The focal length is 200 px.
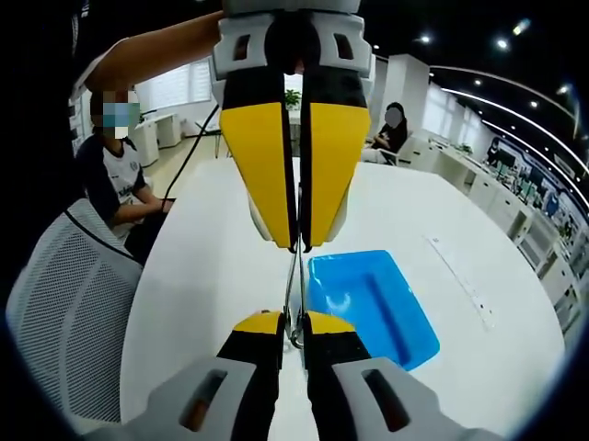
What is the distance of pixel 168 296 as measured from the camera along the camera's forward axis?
215mm

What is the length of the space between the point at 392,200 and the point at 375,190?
0.206 feet

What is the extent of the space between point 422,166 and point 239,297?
10.919ft

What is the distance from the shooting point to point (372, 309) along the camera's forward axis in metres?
0.236

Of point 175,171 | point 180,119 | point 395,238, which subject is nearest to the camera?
point 395,238

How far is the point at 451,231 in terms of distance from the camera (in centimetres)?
41.4

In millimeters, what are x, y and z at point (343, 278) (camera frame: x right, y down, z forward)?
(70, 78, 270)

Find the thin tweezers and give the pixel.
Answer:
(294, 284)

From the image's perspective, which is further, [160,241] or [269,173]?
[160,241]

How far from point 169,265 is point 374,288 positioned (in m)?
0.318

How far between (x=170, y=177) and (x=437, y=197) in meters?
2.687

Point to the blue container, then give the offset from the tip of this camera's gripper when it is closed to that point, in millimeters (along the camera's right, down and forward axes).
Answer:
(372,303), offset (103, 49, 117)

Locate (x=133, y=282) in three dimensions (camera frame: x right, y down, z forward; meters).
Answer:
(-0.262, 0.093, 0.223)

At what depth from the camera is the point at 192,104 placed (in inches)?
123.97

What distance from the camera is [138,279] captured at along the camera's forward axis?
231 mm

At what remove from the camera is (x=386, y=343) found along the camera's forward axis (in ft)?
0.636

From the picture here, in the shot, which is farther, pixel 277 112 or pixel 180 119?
pixel 180 119

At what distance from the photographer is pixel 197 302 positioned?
0.218 meters

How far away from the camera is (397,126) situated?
1.808 m
